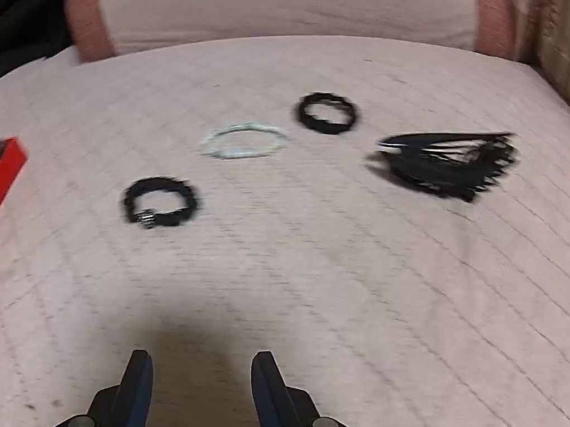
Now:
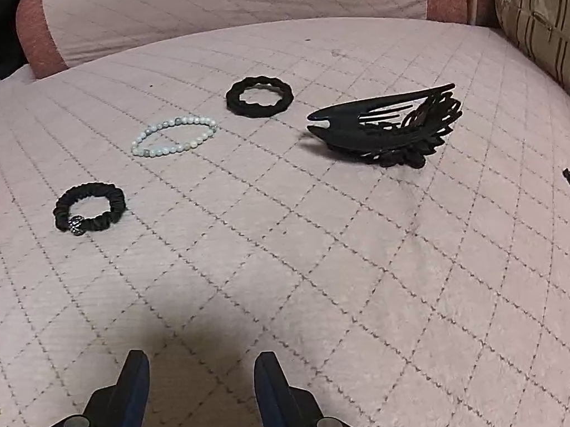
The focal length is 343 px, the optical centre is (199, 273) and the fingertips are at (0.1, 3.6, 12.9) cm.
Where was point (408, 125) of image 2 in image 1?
[467, 163]
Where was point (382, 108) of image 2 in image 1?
[444, 143]
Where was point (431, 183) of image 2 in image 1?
[479, 218]
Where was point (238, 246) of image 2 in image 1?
[314, 258]
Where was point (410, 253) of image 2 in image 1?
[462, 281]
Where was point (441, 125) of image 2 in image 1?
[495, 168]
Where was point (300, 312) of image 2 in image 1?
[370, 326]
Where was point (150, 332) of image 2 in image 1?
[228, 334]
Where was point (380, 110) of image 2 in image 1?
[442, 145]
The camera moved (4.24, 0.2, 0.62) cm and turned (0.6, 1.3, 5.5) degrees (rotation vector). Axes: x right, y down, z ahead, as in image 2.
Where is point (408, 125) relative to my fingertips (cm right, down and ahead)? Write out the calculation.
In image 1: (467, 163)
Lens distortion: too large to triangulate
Estimated depth ~ 18.4 cm
Right of the camera ~ 14.1 cm
Down from the camera ~ -10.0 cm
From the fingertips = (right, down, depth) - fingertips = (14.1, -10.0, 18.4) - (0.1, 3.6, 12.9) = (14.0, -13.6, 5.5) cm
Between the fingers? no
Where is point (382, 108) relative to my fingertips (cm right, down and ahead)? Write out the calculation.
In image 1: (444, 143)
Lens distortion: too large to triangulate
Estimated depth ~ 19.8 cm
Right of the camera ~ 13.0 cm
Down from the camera ~ -11.7 cm
From the fingertips = (right, down, depth) - fingertips = (13.0, -11.7, 19.8) - (0.1, 3.6, 12.9) = (12.9, -15.3, 6.9) cm
Between the fingers? no
